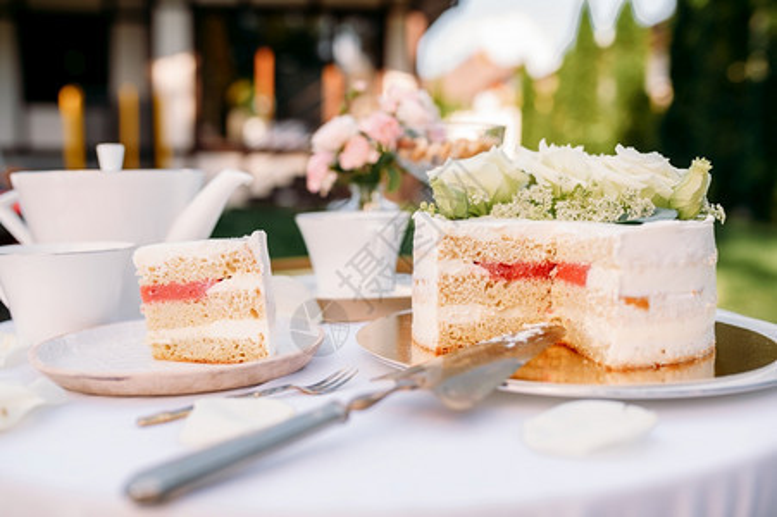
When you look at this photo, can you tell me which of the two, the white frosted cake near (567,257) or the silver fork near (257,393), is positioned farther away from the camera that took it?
white frosted cake
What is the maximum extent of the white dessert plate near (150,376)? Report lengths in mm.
152
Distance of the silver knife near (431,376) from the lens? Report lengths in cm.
51.3
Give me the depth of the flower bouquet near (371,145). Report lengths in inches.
34.0
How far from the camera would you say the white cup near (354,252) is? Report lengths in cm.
79.1
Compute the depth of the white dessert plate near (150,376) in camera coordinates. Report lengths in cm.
51.9
